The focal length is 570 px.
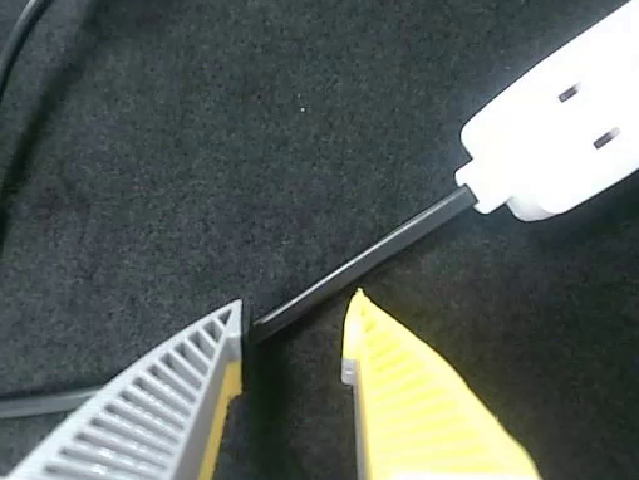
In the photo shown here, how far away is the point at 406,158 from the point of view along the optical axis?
141 millimetres

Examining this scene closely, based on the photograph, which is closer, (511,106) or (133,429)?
(133,429)

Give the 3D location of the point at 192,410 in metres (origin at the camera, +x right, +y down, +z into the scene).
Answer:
(-0.021, 0.028, 0.094)

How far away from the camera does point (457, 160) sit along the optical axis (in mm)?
142

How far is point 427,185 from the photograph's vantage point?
0.141m

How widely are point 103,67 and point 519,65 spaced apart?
0.339ft

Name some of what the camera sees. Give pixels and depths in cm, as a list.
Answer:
- white outlet socket [579,141]: 12.4 cm

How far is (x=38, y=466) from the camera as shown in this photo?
0.079m

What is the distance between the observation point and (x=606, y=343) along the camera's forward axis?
140 millimetres

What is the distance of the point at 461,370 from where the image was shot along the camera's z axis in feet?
0.455

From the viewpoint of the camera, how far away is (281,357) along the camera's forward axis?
0.137 metres

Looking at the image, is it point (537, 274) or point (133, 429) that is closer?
point (133, 429)

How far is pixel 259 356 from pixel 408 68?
0.261 ft

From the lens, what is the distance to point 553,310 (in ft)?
0.460

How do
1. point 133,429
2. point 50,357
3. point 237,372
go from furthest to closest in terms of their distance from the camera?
point 50,357, point 237,372, point 133,429

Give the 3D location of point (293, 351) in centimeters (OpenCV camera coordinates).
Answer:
(-0.6, 2.7, 13.7)

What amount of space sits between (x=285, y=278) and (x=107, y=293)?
4.4 centimetres

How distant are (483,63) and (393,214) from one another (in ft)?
0.143
